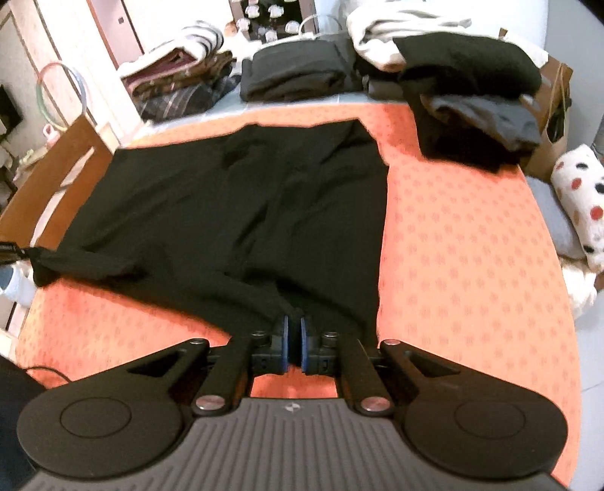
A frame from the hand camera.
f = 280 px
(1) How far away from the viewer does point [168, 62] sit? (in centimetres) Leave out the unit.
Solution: 45.3
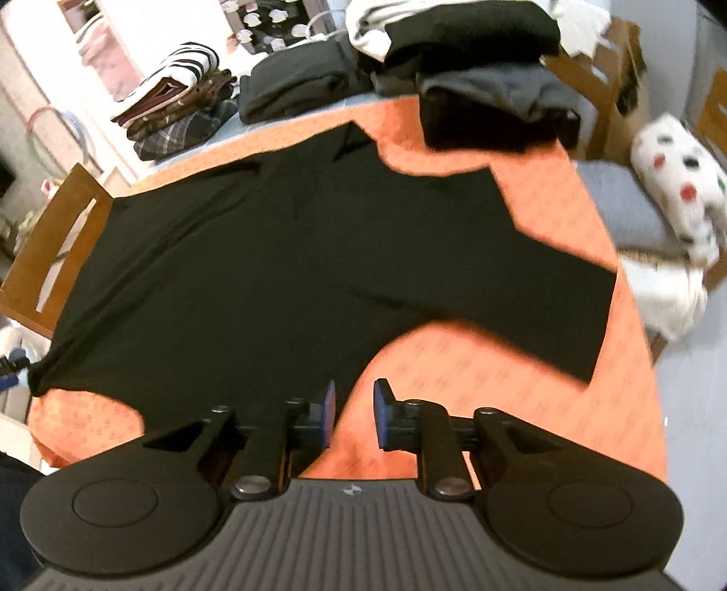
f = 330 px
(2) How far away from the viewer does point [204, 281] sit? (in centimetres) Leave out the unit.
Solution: 35.6
